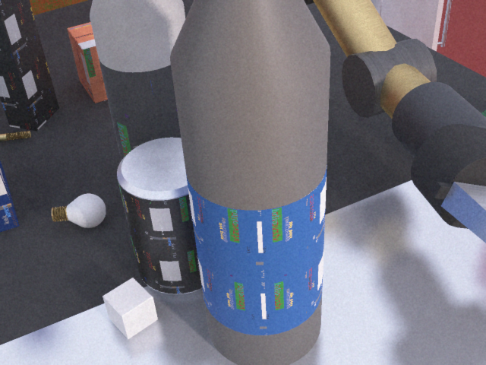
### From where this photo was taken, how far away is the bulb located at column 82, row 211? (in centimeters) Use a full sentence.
The camera depth at the bulb located at column 82, row 211 is 57.5 cm.

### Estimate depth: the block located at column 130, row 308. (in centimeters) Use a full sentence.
From where the picture was taken, the block located at column 130, row 308 is about 48.2 cm away.

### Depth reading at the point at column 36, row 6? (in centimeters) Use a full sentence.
The camera depth at the point at column 36, row 6 is 96.4 cm.

